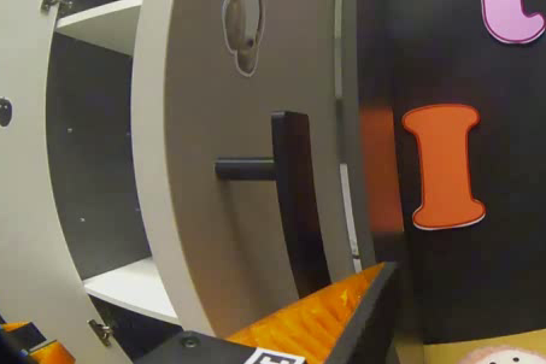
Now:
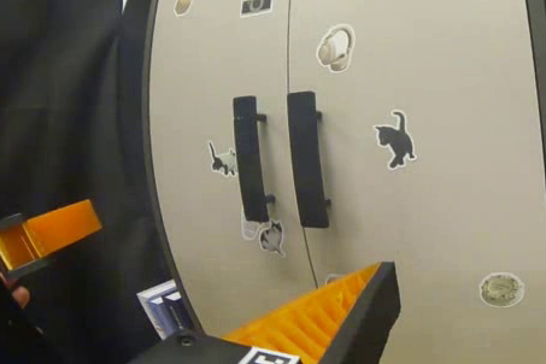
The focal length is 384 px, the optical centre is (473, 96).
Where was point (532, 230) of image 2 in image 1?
hidden
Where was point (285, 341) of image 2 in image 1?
on the gripper
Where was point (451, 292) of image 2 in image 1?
hidden
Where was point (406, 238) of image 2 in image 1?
hidden
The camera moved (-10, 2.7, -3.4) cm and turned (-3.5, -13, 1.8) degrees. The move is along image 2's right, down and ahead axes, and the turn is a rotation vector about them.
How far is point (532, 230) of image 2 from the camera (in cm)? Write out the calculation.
In image 1: hidden, so can't triangulate
Depth: about 33.0 cm
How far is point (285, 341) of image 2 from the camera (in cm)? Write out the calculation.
In image 1: it moves with the camera, so can't triangulate
Depth: about 7.4 cm
